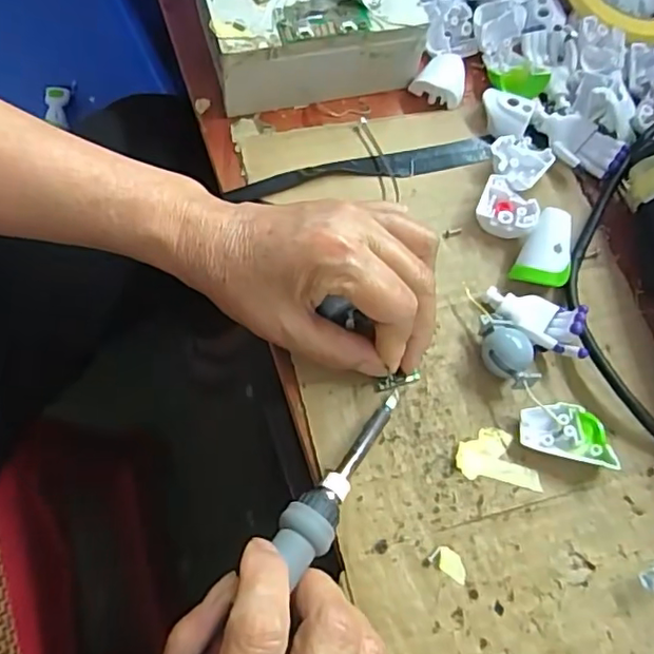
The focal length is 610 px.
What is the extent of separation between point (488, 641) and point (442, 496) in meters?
0.06

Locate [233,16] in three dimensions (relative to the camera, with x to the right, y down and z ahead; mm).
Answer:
(-52, -172, 333)

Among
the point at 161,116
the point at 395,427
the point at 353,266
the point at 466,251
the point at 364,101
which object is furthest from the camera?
the point at 161,116

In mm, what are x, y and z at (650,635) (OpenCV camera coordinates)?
(141, 134, 277)

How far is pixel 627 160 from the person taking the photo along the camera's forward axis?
347 mm

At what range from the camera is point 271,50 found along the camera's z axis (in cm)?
32.8

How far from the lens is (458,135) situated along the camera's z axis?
1.210 feet

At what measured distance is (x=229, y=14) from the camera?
1.094 ft

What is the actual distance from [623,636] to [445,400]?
4.94 inches

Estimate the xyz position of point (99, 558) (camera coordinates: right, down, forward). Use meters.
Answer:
(-0.305, 0.309, 0.838)

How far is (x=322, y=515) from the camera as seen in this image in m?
0.25

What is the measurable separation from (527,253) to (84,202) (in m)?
0.23

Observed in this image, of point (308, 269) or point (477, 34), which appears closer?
point (308, 269)

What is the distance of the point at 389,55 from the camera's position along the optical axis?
35.6 centimetres

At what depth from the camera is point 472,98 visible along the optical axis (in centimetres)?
38.2

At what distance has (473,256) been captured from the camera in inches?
13.53

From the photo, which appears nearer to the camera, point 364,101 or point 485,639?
point 485,639

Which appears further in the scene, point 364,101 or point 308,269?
point 364,101

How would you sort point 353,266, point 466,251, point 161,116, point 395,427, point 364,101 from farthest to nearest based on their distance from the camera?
point 161,116 → point 364,101 → point 466,251 → point 395,427 → point 353,266

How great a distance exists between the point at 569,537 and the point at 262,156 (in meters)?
0.26

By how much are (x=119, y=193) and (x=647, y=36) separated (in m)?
0.34

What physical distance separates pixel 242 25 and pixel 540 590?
0.32 metres

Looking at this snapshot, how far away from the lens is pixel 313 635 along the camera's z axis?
0.717 ft
